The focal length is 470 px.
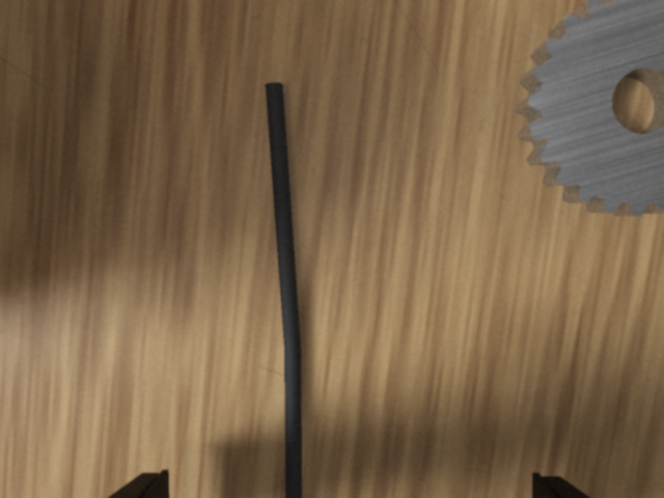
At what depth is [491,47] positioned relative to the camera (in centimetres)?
10.5

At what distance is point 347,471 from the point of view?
0.371 ft

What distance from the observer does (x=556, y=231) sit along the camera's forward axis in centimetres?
10.8

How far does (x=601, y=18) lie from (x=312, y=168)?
0.219 ft

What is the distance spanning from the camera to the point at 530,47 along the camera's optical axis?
0.104m

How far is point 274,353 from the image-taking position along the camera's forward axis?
0.111m

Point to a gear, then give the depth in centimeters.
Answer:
(584, 110), 9.8 centimeters

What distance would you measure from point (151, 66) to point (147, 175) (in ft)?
0.080

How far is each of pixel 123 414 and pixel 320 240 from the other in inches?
2.48

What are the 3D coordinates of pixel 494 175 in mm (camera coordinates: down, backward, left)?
(-16, -107, -37)

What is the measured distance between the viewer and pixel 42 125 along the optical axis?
0.355 ft

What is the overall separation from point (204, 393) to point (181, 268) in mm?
30

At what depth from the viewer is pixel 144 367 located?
4.42 inches

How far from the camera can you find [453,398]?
0.365 feet

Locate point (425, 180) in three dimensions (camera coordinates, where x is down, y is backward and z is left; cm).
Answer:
(-1.6, -10.7, -2.1)
